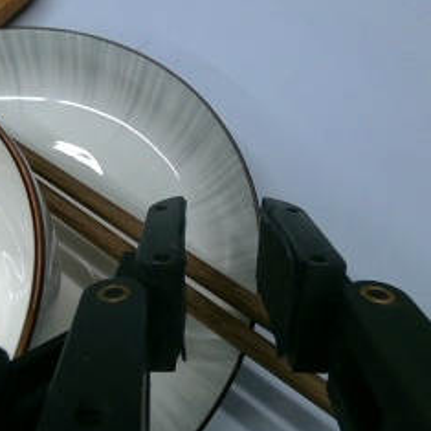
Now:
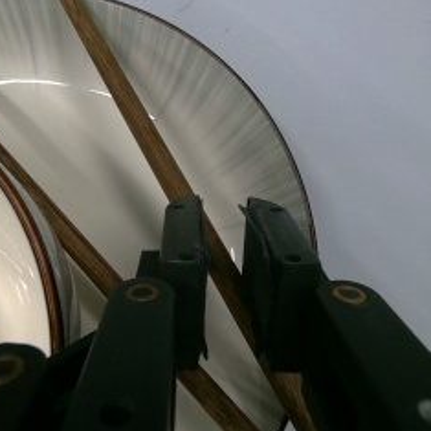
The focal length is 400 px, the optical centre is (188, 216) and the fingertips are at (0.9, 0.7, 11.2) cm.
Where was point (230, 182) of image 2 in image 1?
[193, 189]
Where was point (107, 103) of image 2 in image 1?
[79, 114]
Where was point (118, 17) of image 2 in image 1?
[86, 46]
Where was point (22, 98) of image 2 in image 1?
[6, 111]
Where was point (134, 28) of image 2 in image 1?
[100, 54]
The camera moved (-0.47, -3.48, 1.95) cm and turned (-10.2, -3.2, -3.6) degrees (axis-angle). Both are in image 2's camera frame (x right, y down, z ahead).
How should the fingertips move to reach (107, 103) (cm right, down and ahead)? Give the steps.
In image 1: (79, 114)
Lens distortion: small
Corrected for the turn = (79, 114) rotated by (10.2, 3.2, 3.6) degrees = (106, 29)
Shift in y = 29 - 103 = -74 px
Pixels from centre = 29 - 216 = -187 px
Depth = (focal length * move down - pixels from centre * move ahead) / shift = (400 * (-3.48) - (-187) * 1.95) / (-74) = (-1392 - (-364.65)) / (-74) = -1027.35 / (-74) = 13.9 cm
Right of the camera = (x - centre x) * depth / focal length = (107 - 188) * 13.9 / 400 = -2.8 cm
Down from the camera = (y - centre y) * depth / focal length = (103 - 216) * 13.9 / 400 = -3.9 cm
Offset = (right, down, depth) - fingertips = (-2.8, -3.9, 13.9) - (0.9, 0.7, 11.2) = (-3.7, -4.6, 2.7) cm
Between the fingers? no
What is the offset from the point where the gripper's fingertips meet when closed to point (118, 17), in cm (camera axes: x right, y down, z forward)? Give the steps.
In image 1: (86, 46)
Lens distortion: small
Corrected for the turn = (86, 46) rotated by (10.2, 3.2, 3.6) degrees = (115, -49)
Shift in y = -49 - 17 = -66 px
Pixels from centre = -49 - 216 = -265 px
Depth = (focal length * move down - pixels from centre * move ahead) / shift = (400 * (-3.48) - (-265) * 1.95) / (-66) = (-1392 - (-516.75)) / (-66) = -875.25 / (-66) = 13.3 cm
Right of the camera = (x - centre x) * depth / focal length = (118 - 188) * 13.3 / 400 = -2.3 cm
Down from the camera = (y - centre y) * depth / focal length = (17 - 216) * 13.3 / 400 = -6.6 cm
Offset = (right, down, depth) - fingertips = (-2.3, -6.6, 13.3) - (0.9, 0.7, 11.2) = (-3.2, -7.3, 2.1) cm
Between the fingers? no
